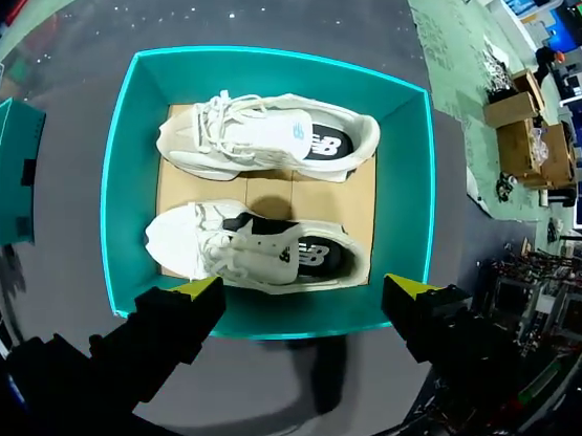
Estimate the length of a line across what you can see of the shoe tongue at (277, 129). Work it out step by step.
Actual size ≈ 8.3 cm
Edge pixels: (242, 121), (312, 137)
Size in pixels = sqrt((312 - 242)^2 + (137 - 121)^2) = 72 px
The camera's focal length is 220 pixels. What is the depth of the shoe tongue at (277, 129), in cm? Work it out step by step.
Depth = focal length * actual size / size in pixels = 220 * 8.3 / 72 = 25.4 cm
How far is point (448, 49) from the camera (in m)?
1.479
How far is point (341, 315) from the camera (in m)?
0.239
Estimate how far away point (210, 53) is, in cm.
18.7
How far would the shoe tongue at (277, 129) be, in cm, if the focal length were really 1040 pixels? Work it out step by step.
Depth = focal length * actual size / size in pixels = 1040 * 8.3 / 72 = 119.9 cm
